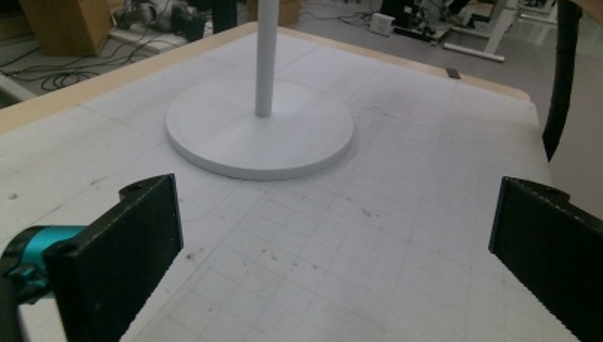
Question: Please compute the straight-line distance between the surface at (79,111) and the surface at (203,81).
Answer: 15.5 cm

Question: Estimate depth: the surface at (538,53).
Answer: 328.5 cm

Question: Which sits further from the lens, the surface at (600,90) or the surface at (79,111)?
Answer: The surface at (600,90)

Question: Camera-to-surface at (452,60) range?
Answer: 278.0 cm

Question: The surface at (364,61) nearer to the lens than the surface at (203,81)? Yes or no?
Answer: No

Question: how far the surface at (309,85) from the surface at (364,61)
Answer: 16.6 cm

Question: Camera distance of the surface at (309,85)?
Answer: 47.6 cm

